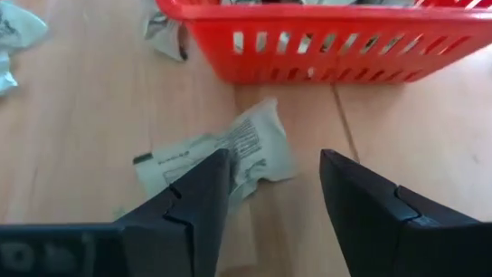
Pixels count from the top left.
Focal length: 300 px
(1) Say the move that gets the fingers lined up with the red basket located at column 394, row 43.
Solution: The offset is 0.036 metres right and 0.044 metres up.
